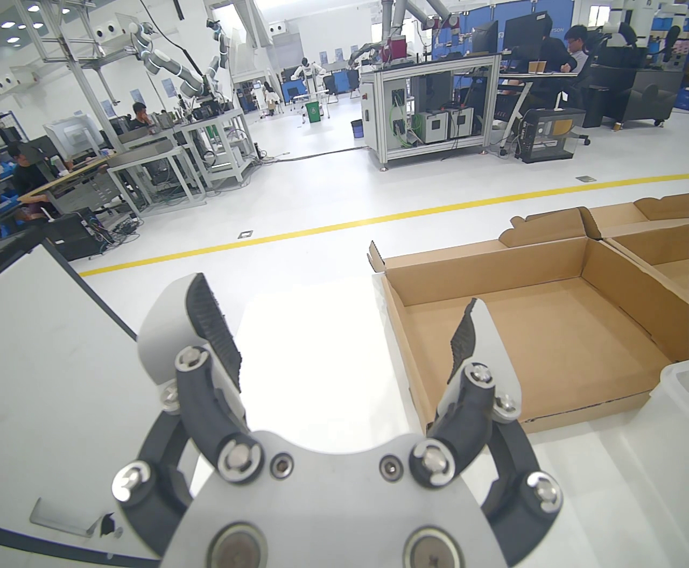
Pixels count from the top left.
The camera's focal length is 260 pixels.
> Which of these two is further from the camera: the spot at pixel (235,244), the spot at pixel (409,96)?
The spot at pixel (409,96).
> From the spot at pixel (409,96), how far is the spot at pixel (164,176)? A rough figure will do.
3.4 m.
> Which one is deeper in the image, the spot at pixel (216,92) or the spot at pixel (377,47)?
The spot at pixel (216,92).
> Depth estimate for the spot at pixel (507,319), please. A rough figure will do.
0.4 m.
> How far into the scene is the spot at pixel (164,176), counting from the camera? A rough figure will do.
3.5 m.
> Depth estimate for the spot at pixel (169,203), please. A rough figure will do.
3.4 m.
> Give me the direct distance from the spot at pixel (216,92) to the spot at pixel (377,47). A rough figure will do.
2.1 m.
